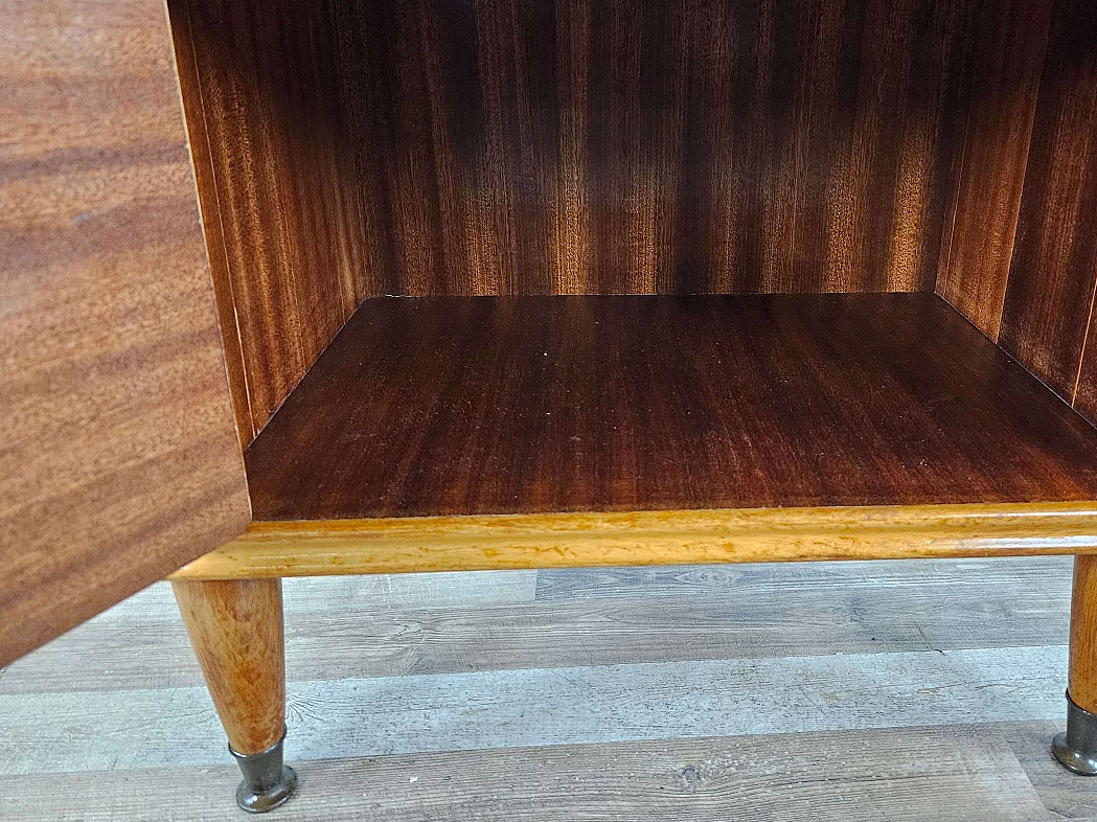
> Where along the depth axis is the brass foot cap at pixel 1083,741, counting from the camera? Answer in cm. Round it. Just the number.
69
